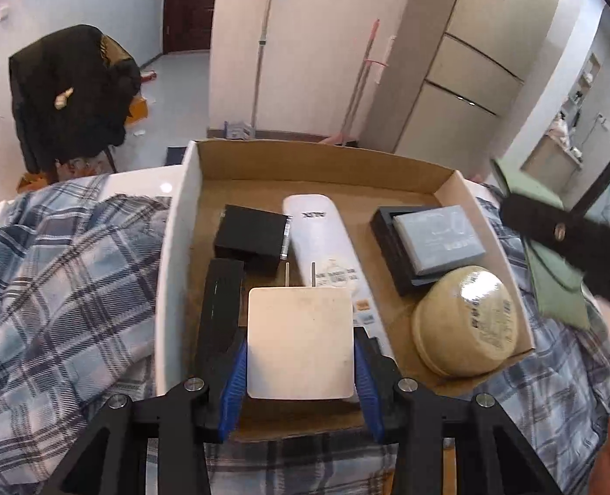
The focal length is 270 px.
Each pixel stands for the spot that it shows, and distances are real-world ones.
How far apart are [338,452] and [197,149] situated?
0.692 ft

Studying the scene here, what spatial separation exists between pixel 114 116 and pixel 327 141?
3.588 feet

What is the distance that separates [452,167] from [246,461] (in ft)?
5.008

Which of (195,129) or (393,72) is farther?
(195,129)

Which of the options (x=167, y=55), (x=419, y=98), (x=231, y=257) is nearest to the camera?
(x=231, y=257)

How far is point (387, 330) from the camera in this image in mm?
165

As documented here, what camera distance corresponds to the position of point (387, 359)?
8.6 centimetres

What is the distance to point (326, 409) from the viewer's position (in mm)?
126

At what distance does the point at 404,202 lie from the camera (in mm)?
236

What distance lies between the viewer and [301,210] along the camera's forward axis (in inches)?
7.34

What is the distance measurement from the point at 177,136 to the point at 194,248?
5.414 ft

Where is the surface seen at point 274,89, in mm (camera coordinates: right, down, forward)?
(-161, -877, 1295)

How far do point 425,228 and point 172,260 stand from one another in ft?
0.543

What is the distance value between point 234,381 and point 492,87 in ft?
4.605

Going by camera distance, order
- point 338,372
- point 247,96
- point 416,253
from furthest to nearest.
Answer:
point 247,96 > point 416,253 > point 338,372

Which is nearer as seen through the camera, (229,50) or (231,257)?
(231,257)

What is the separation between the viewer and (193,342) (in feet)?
0.437

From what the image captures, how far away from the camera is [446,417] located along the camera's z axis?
0.191 ft

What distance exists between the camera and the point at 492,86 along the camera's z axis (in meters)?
0.831

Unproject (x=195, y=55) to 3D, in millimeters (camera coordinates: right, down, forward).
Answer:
(-1449, -2634, 2713)

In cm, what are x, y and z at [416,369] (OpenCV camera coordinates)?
(7.4, 7.9, 15.2)

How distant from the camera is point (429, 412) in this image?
2.26 inches

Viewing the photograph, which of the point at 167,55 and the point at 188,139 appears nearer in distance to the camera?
the point at 188,139
